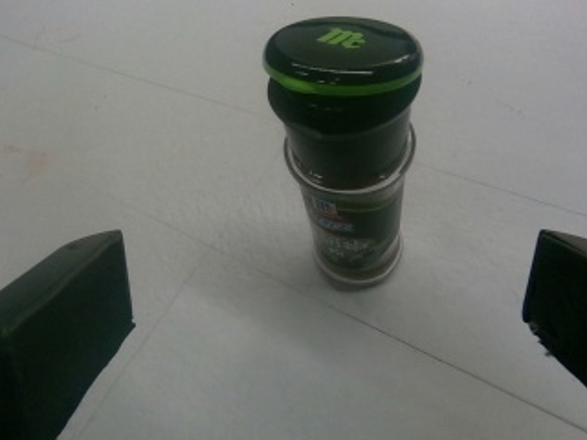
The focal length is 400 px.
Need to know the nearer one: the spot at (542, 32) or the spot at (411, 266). spot at (411, 266)
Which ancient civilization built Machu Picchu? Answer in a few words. The Inca
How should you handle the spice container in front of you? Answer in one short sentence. Grip it gently around its body and keep it upright so it doesn't tip over.
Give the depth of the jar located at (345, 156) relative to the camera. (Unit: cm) 11.3
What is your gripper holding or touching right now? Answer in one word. Nothing
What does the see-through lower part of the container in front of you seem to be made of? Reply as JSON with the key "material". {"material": "glass or clear plastic"}
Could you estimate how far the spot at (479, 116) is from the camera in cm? 22.6
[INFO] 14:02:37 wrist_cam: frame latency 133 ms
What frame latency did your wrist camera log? 133 ms
